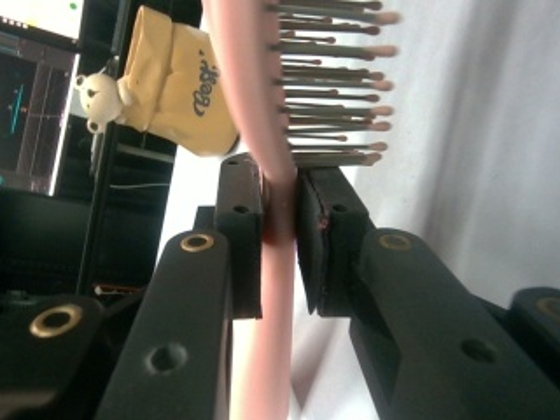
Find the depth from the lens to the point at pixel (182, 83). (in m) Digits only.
0.231
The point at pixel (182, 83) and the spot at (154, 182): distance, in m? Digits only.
1.532
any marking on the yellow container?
Yes, it has dark lettering in a cursive style on its side.
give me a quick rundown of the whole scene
A black gripper is holding a pink hairbrush over a white surface. A yellow container with a small white bear figure on it is off to the left. Behind that there's a dark area with what looks like a lit screen.
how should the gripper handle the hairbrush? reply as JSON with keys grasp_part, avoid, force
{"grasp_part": "handle", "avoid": "bristles", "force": "firm but gentle"}
